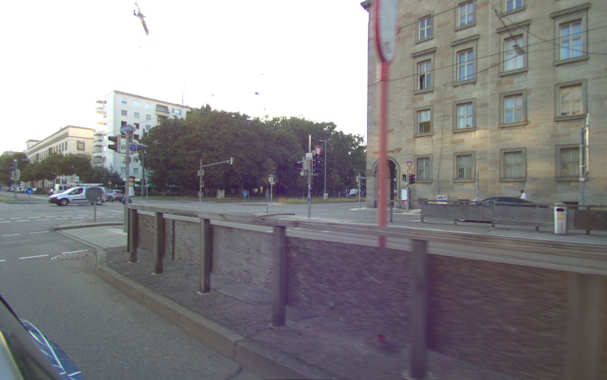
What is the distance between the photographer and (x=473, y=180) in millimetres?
25412

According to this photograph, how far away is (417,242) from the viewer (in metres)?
9.89

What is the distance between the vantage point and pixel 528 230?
1307cm

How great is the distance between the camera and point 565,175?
21824 millimetres

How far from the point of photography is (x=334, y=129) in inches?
3017

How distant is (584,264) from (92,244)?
11.7 m

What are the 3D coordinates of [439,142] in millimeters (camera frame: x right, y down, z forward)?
(12217, -3869, 27283)

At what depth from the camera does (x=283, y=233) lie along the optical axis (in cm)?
1126

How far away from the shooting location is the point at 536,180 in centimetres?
2268

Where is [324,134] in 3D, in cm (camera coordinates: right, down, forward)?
(638, -1284, 7719)

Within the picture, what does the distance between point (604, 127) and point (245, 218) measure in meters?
23.5

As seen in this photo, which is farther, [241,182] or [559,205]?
[241,182]

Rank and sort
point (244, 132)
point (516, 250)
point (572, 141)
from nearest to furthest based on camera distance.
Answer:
point (516, 250)
point (572, 141)
point (244, 132)

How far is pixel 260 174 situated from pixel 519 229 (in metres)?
48.3

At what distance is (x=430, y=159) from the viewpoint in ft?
90.9

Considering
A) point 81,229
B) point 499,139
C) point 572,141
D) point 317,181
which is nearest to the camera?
point 81,229

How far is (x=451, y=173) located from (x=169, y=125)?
1748 inches

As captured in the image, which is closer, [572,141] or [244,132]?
[572,141]

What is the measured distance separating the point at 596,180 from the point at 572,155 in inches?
83.5

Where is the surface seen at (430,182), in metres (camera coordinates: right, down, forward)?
(11.57, -0.53, 27.70)

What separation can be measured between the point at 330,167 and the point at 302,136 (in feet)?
36.2

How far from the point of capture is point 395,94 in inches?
105

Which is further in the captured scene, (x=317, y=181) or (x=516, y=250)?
(x=317, y=181)
